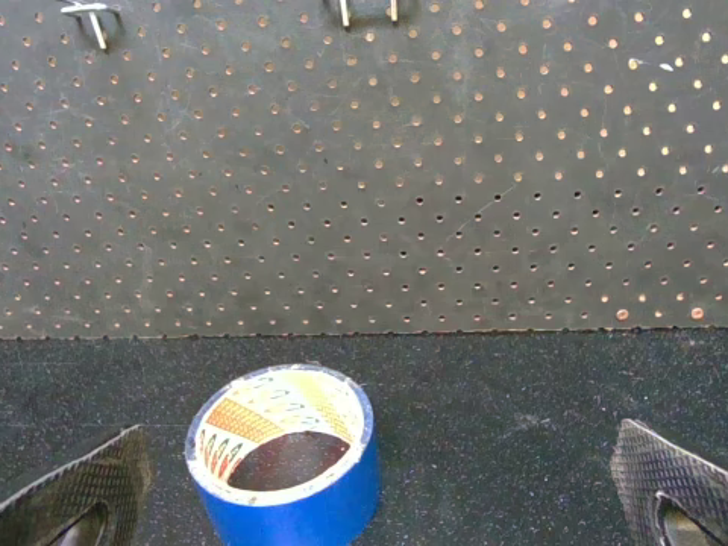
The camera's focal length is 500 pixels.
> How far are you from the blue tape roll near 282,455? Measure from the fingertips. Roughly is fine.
21 centimeters.
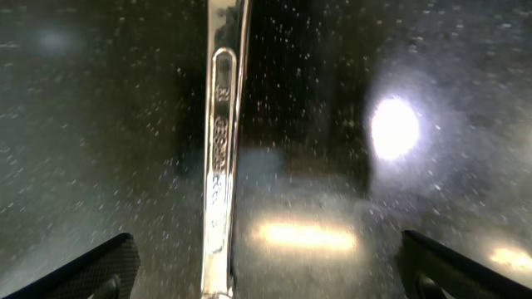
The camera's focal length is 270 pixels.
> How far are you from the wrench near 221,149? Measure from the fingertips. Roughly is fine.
4 centimeters.
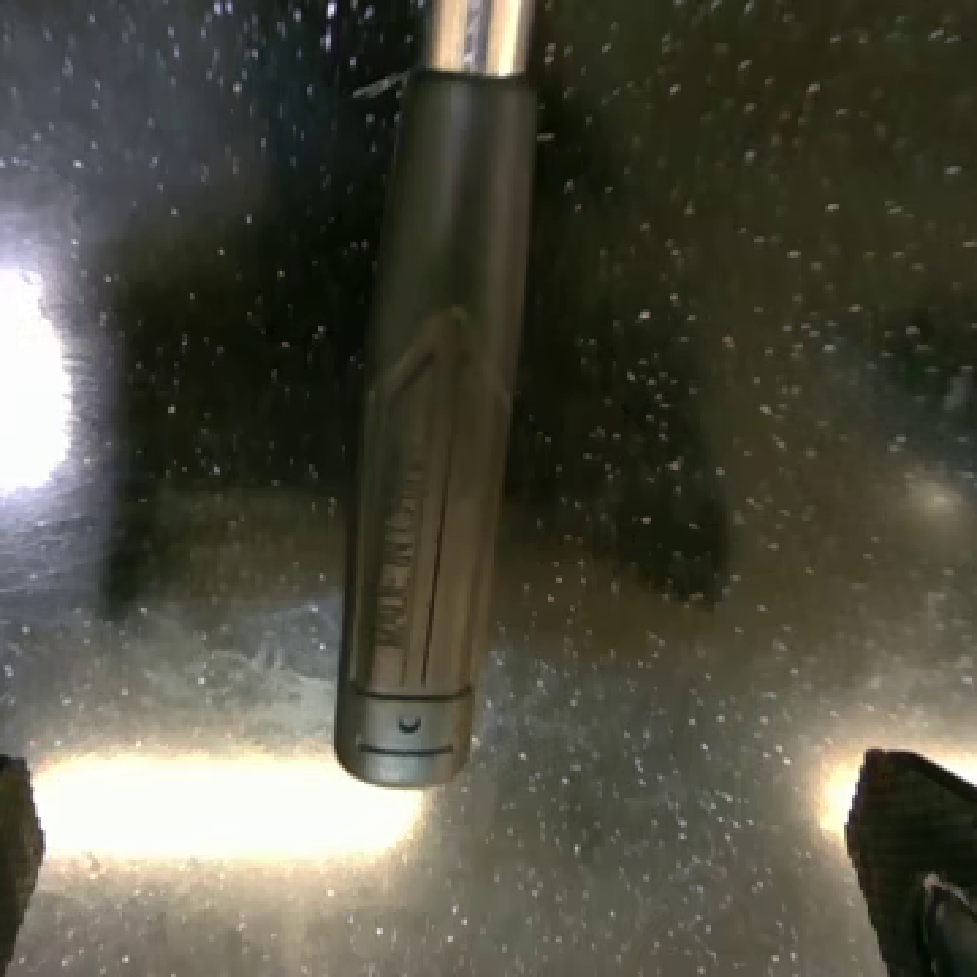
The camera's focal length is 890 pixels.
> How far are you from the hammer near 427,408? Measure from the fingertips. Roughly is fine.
4 centimeters.
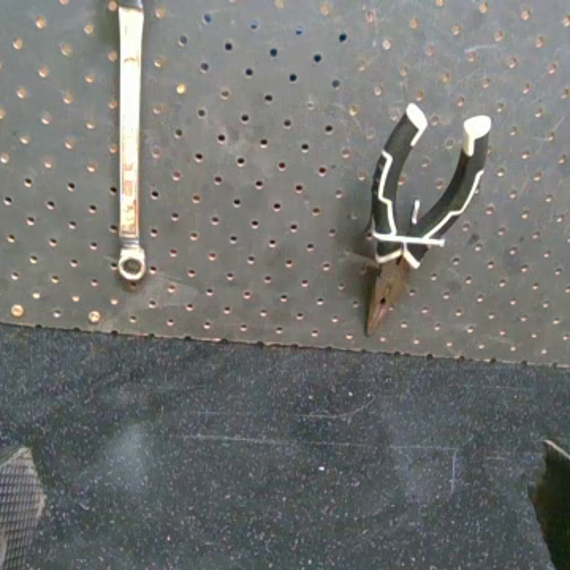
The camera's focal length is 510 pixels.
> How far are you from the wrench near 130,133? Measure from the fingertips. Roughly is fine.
26 centimeters.
